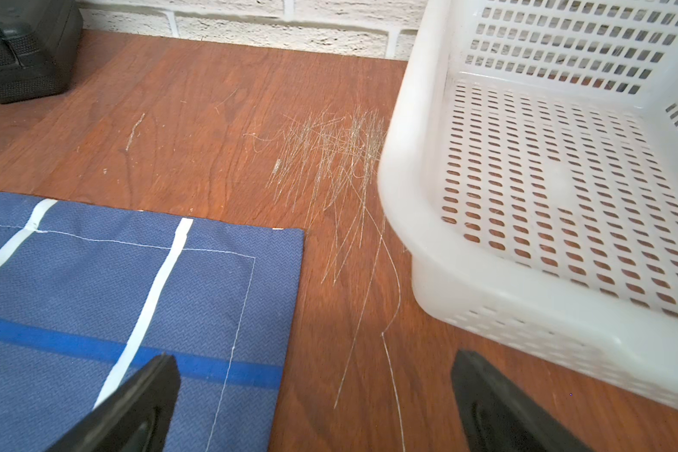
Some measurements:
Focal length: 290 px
Q1. how much do we translate the arm in the plane at right angles to the fingers to target the black plastic case at 0,22
Use meters.
A1. 0.285 meters to the left and 0.111 meters up in the gripper frame.

Q2. left shift needed to align gripper with the blue fabric at 14,368? Yes or no?
A2. yes

Q3. Still short of the black plastic case at 0,22 after the jaws advance 0.5 meters straight ahead? Yes or no?
A3. no

Q4. how much do i slide the jaws over and up or down so they're lined up on the white perforated plastic basket at 562,178
Use meters.
A4. Translate 0.193 meters to the right and 0.003 meters up.

Q5. Estimate how much forward motion is left before the fingertips come level with the white perforated plastic basket at 562,178. Use meters.
A5. Approx. 0.158 meters.

Q6. if the hand moves 0.08 meters straight ahead, does it still fall short of the blue fabric at 14,368
Yes or no?
A6. no

